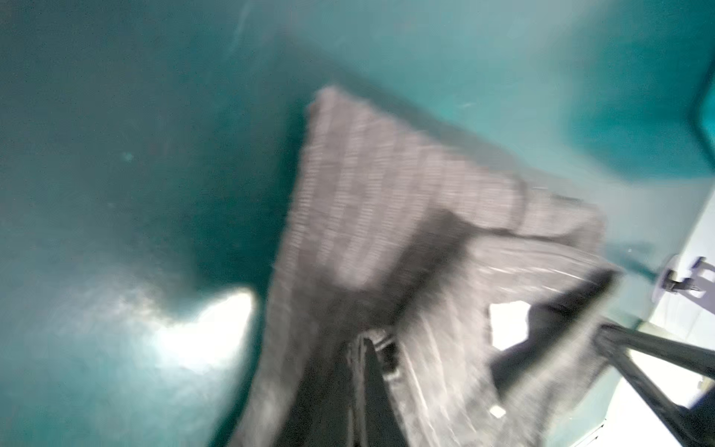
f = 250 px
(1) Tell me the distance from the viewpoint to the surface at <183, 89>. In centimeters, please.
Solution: 7.6
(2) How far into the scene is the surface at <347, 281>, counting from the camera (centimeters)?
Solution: 11.4
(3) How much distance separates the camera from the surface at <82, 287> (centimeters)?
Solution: 7.8
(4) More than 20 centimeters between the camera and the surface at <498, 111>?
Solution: No.
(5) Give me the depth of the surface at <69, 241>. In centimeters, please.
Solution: 7.4
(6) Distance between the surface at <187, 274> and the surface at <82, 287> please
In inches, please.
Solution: 1.1
